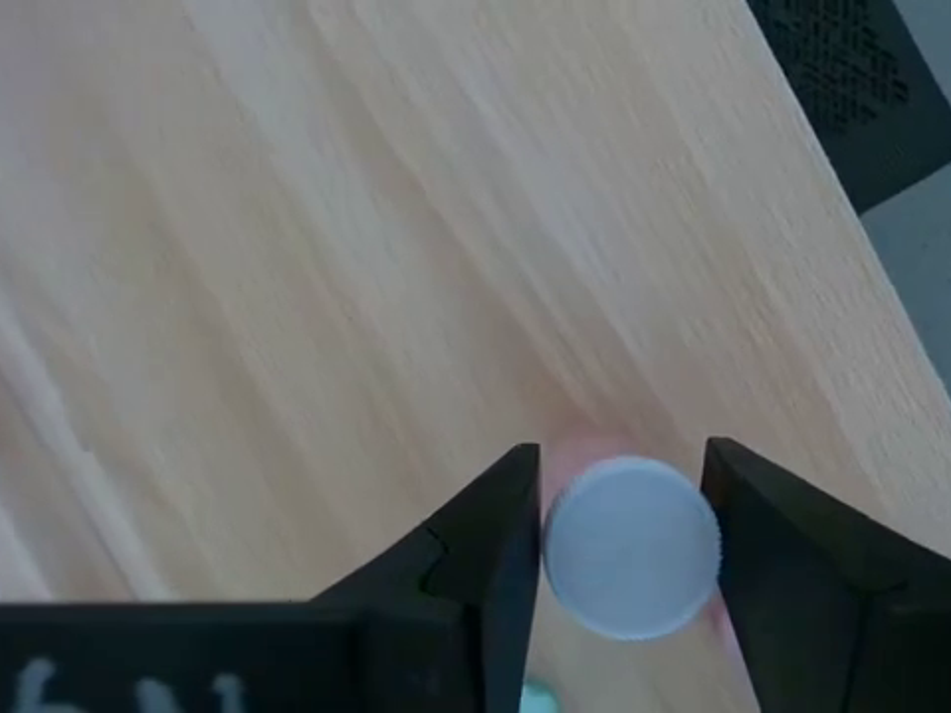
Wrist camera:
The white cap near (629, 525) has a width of 2.5 centimeters.
